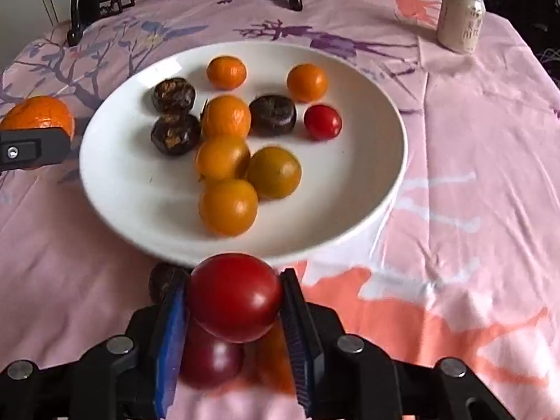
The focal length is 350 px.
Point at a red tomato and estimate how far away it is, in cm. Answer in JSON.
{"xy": [233, 293], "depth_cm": 10.6}
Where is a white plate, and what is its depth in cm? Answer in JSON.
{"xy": [143, 191], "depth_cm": 25.5}
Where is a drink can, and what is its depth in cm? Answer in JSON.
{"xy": [461, 16], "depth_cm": 34.3}
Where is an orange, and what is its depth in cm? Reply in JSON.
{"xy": [39, 112], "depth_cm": 15.4}
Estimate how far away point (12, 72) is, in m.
0.46
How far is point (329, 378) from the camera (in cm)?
6.9
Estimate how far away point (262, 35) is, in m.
0.42
